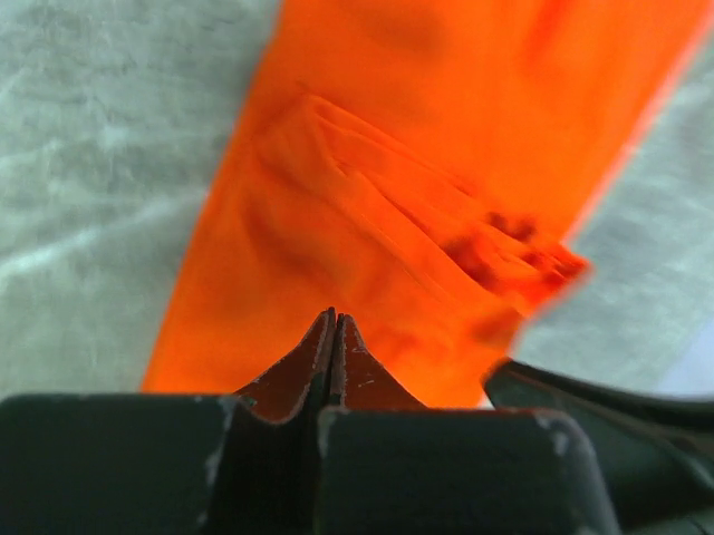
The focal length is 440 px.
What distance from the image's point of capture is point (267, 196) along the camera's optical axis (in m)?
0.160

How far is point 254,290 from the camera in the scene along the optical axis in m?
0.178

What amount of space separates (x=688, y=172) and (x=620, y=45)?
182mm

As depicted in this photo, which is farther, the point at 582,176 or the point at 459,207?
the point at 582,176

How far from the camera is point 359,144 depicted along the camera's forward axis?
0.166 metres

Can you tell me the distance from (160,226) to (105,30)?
2.37 inches

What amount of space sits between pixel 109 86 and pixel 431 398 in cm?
22.5

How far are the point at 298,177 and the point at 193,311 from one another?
0.220 ft

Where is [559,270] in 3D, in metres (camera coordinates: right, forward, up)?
(0.117, 0.249, 0.000)

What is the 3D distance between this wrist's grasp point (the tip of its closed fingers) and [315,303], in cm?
4.5

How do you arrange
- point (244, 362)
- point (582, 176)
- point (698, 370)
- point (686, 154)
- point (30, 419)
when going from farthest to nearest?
point (698, 370)
point (686, 154)
point (582, 176)
point (244, 362)
point (30, 419)

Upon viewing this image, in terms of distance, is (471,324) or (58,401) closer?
(58,401)

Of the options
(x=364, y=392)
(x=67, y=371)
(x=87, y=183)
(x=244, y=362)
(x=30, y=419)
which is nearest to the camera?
(x=30, y=419)

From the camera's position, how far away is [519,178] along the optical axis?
0.212 meters

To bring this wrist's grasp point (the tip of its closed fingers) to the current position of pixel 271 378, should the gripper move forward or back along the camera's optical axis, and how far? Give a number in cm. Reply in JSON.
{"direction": "back", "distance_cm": 6.0}

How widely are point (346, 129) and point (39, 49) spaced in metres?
0.093

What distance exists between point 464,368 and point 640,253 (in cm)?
20.6

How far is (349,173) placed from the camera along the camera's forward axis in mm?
167

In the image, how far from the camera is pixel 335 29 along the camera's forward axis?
14.3 cm

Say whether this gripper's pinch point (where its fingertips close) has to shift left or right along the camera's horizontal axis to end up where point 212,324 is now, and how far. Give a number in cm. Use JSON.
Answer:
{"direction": "left", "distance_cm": 5.2}

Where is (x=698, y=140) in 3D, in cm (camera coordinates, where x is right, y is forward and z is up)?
(24.5, 30.7, 9.2)

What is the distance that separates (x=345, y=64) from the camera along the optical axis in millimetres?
151

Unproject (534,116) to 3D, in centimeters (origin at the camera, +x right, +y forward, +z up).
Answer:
(8.2, 19.7, 7.0)

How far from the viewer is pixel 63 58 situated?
0.377ft

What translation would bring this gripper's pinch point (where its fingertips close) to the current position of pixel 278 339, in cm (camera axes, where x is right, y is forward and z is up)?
(-2.8, 4.4, -1.3)

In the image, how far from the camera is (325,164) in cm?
15.9

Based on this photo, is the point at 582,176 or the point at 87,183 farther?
the point at 582,176
